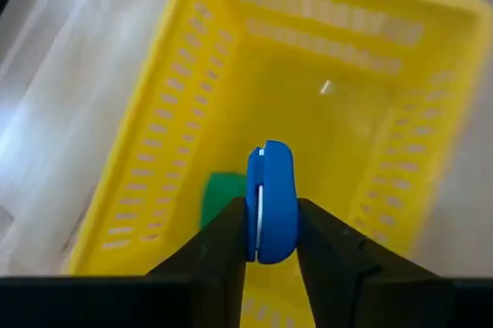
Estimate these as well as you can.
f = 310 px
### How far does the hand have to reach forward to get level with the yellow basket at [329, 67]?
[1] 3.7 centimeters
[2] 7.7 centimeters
2

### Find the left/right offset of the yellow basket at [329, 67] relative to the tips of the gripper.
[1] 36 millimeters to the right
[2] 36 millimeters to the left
1

